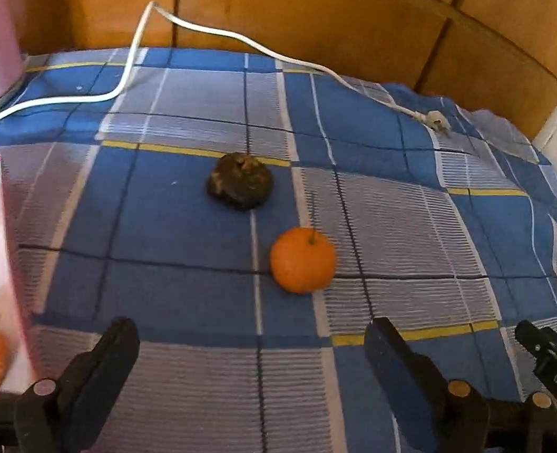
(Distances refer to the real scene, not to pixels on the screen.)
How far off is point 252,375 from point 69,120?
269mm

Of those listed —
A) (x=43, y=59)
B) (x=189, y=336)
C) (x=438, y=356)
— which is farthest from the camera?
(x=43, y=59)

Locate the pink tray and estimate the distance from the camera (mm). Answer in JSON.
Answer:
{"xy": [12, 263], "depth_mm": 137}

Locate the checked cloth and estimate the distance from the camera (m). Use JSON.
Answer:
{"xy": [176, 231], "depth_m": 0.209}

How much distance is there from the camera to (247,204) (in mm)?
226

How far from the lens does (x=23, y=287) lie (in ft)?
0.480

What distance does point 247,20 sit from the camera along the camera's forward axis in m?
0.373

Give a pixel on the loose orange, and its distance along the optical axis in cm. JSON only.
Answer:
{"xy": [302, 260], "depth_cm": 18.4}

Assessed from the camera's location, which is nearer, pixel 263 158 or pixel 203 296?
pixel 203 296

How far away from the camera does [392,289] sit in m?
0.223

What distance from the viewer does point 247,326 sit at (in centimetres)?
18.1

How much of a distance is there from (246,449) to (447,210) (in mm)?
280

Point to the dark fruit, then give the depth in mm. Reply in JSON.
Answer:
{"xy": [240, 181], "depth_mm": 223}

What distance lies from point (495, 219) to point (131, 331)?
1.224 feet

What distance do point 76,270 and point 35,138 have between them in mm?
153

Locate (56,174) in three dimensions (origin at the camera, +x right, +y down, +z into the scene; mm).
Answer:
(-171, -41, 207)

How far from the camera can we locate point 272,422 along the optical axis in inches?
5.82

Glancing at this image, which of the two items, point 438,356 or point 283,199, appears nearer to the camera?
point 438,356

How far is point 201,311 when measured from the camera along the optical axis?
179 mm

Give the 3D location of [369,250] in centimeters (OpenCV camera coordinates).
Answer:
(7.0, 1.8, 24.2)

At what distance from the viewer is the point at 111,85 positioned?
29.4 cm
